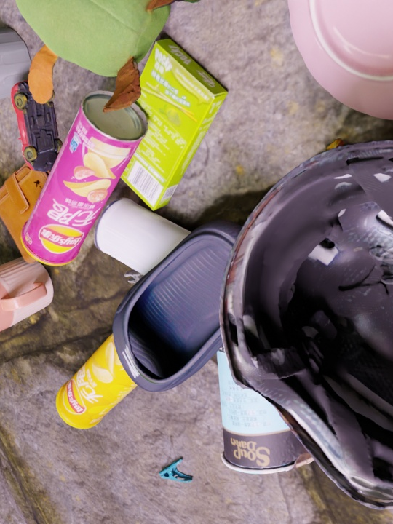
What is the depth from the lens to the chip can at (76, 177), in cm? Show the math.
Edges: (126, 108), (46, 265)
True span across the view ≈ 18.9 cm
Apparent span = sqrt((126 - 46)^2 + (265 - 108)^2) = 176 px
Focal length ≈ 670 px
Distance = focal length * true span / apparent span = 670 * 18.9 / 176 = 71.9 cm
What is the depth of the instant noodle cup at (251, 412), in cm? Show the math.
Edges: (216, 351), (300, 466)
True span across the view ≈ 14.4 cm
Apparent span = sqrt((300 - 216)^2 + (466 - 351)^2) = 142 px
Distance = focal length * true span / apparent span = 670 * 14.4 / 142 = 67.9 cm
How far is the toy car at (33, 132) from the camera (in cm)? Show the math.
Edges: (25, 81), (44, 172)
True span across the view ≈ 10.9 cm
Apparent span = sqrt((44 - 25)^2 + (172 - 81)^2) = 93 px
Distance = focal length * true span / apparent span = 670 * 10.9 / 93 = 78.5 cm
